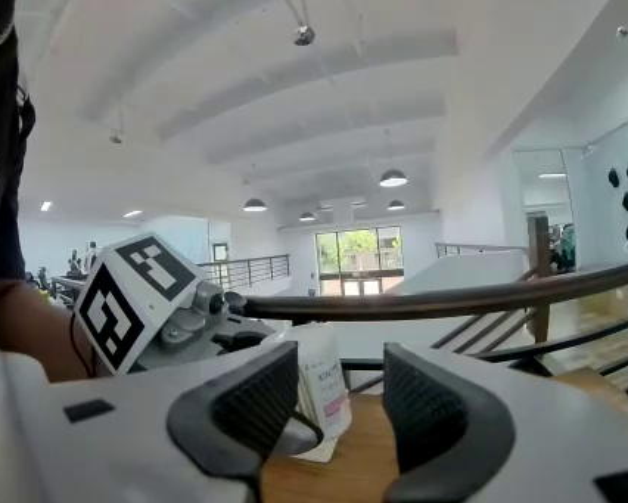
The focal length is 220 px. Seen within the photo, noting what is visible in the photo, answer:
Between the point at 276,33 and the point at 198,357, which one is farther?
the point at 276,33

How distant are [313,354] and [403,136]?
5164 millimetres

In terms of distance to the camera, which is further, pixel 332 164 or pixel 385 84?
pixel 332 164

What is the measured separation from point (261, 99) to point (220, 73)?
82.8cm

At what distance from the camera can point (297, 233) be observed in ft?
20.349

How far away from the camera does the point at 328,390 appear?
146 millimetres

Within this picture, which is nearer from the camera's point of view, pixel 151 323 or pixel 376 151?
pixel 151 323

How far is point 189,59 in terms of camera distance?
217.7 centimetres

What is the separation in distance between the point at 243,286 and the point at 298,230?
7.008ft

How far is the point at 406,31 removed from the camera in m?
1.839

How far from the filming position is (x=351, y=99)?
3.290 metres

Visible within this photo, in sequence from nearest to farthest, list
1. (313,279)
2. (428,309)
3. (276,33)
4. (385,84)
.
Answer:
(428,309) → (276,33) → (385,84) → (313,279)

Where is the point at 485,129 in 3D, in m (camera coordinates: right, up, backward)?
(1.957, 1.405, -1.887)

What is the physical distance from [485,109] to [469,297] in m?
2.560

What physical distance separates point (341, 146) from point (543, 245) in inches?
168.40

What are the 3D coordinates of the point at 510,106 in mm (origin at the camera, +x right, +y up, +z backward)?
(1720, 1276, -1279)

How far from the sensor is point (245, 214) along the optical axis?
6009mm

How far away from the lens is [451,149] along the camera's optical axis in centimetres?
337.1

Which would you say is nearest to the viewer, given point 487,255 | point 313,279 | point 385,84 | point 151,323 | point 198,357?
point 151,323

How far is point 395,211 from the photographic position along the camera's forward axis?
17.865ft

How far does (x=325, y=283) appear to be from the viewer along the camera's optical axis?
6093mm

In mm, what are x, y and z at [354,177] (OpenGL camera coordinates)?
(1048, 1946, -5598)

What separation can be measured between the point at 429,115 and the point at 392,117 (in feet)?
2.321
